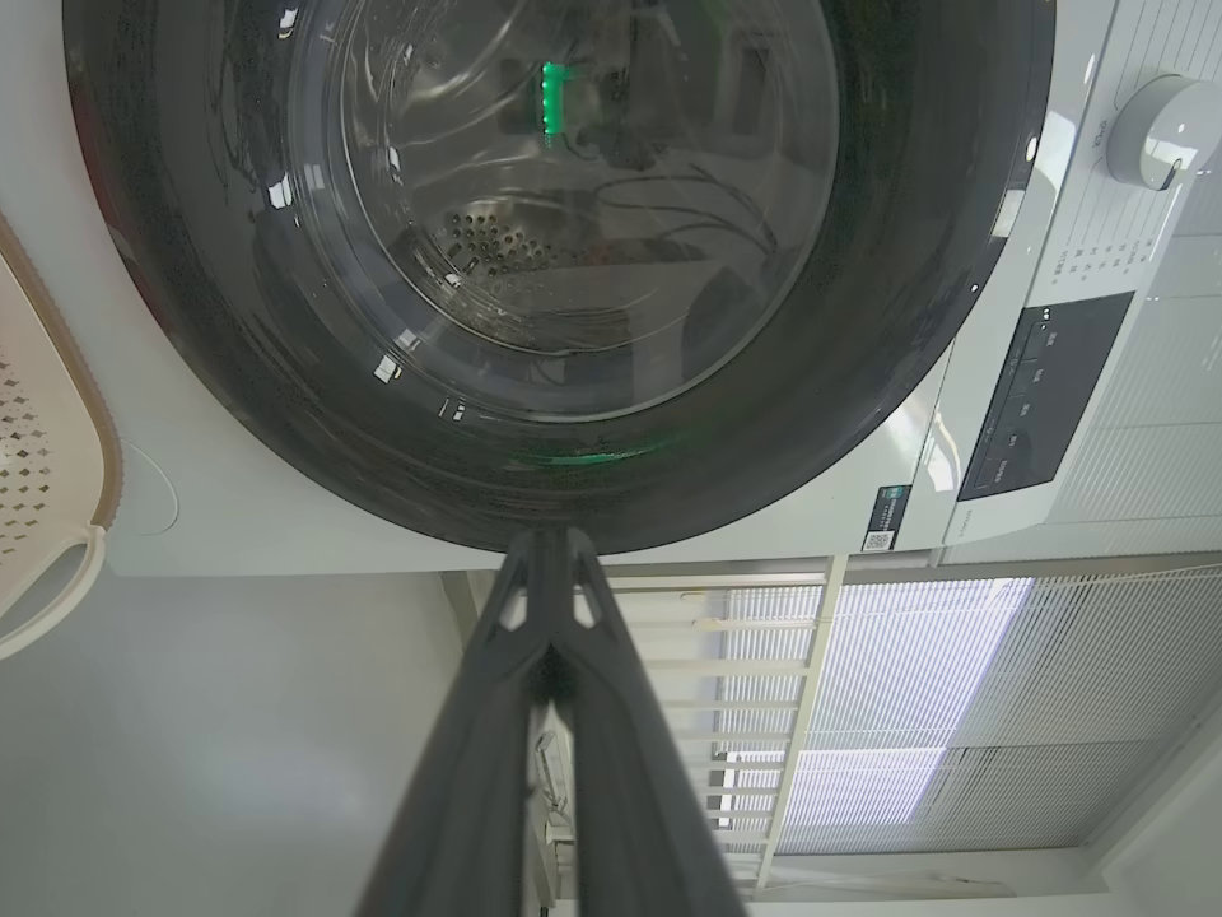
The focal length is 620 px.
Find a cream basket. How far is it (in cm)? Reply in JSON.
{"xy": [40, 422], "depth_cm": 41.3}
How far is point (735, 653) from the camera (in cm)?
178.7
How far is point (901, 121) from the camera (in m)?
0.293
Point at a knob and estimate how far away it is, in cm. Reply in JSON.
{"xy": [1161, 121], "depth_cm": 31.1}
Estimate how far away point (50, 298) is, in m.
0.384
